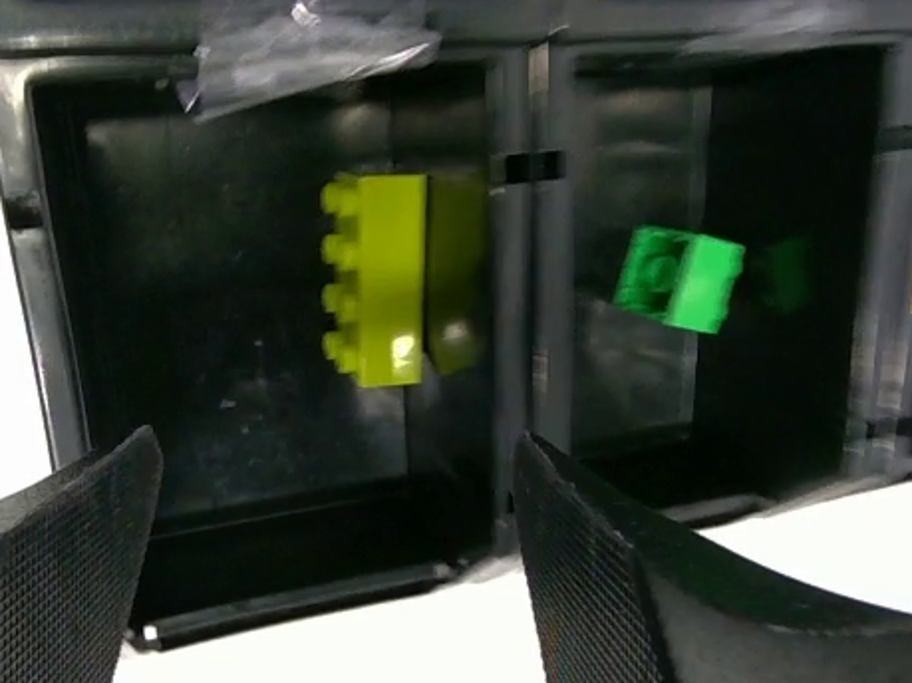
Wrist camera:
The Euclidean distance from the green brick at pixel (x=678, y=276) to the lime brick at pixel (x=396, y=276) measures 11 cm.
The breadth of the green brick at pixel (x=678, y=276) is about 4 cm.
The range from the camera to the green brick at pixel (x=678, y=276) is 26 cm.
